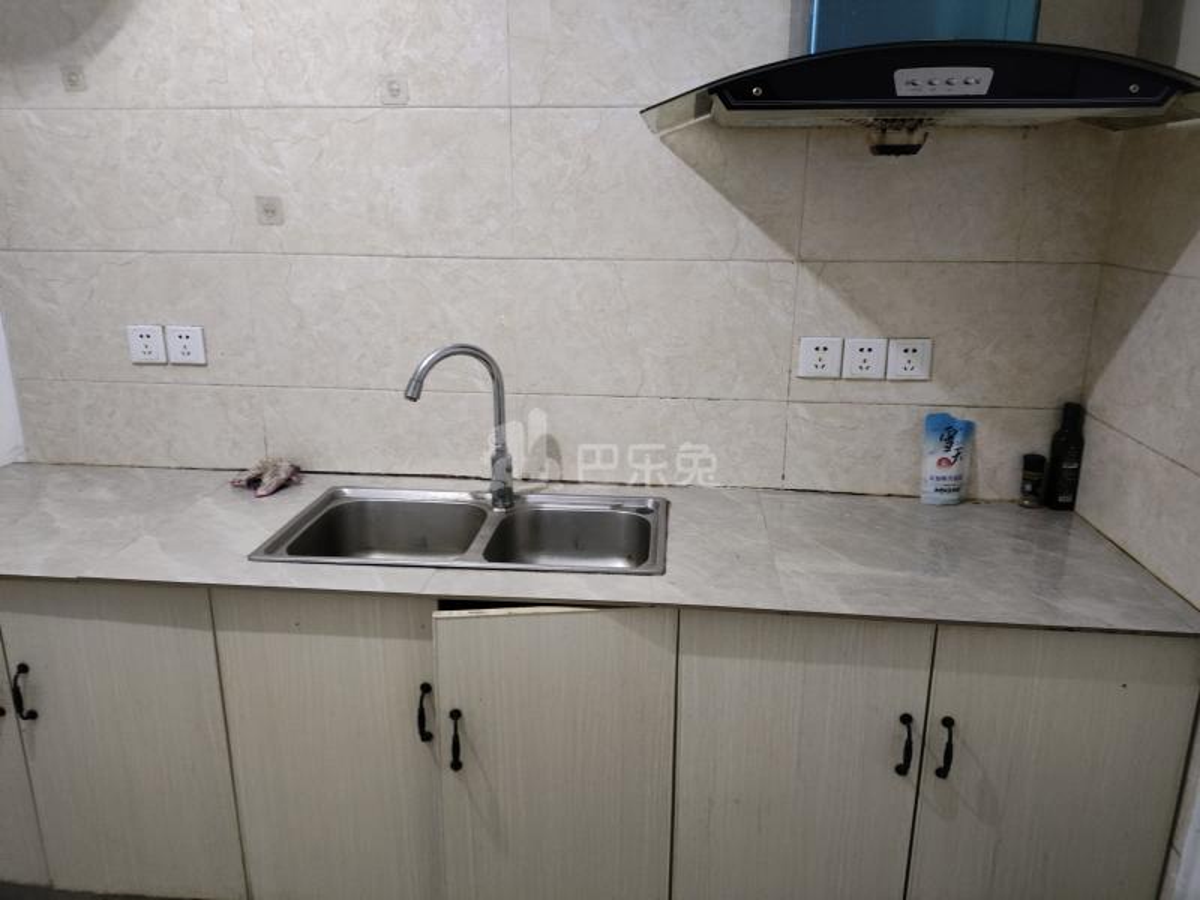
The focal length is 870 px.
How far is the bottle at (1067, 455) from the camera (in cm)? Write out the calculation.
Endpoints: (1072, 401), (1059, 510)
Real size ≈ 23.0 cm
Apparent size = sqrt((1072 - 1059)^2 + (510 - 401)^2) = 110 px
Distance from the camera = focal length * real size / apparent size = 870 * 23.0 / 110 = 181.9 cm
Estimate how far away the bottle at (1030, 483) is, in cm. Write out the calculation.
Endpoints: (1034, 452), (1030, 507)
Real size ≈ 11.7 cm
Apparent size = sqrt((1034 - 1030)^2 + (507 - 452)^2) = 55 px
Distance from the camera = focal length * real size / apparent size = 870 * 11.7 / 55 = 185.1 cm
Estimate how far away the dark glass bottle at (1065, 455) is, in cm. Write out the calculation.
Endpoints: (1073, 401), (1058, 510)
Real size ≈ 23.2 cm
Apparent size = sqrt((1073 - 1058)^2 + (510 - 401)^2) = 110 px
Distance from the camera = focal length * real size / apparent size = 870 * 23.2 / 110 = 183.5 cm
